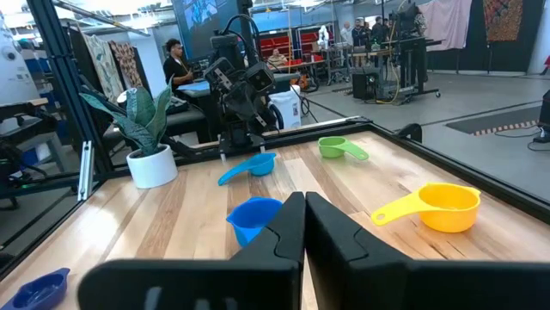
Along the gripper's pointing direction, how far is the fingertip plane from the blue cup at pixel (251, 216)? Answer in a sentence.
The blue cup at pixel (251, 216) lies ahead of the gripper tips, along the gripper axis, by 9.1in.
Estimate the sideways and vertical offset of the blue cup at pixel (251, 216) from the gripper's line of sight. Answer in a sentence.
To line the gripper up with the blue cup at pixel (251, 216), it should move 1.9in left and 6.0in down.
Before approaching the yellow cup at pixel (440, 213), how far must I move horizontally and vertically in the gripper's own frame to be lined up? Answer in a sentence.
The in-plane displacement from the gripper axis to the yellow cup at pixel (440, 213) amounts to 7.5in right and 5.2in down.
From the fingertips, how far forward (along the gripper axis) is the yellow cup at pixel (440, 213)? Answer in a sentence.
Along the tool axis, the yellow cup at pixel (440, 213) sits beyond the tool tip by 8.0in.
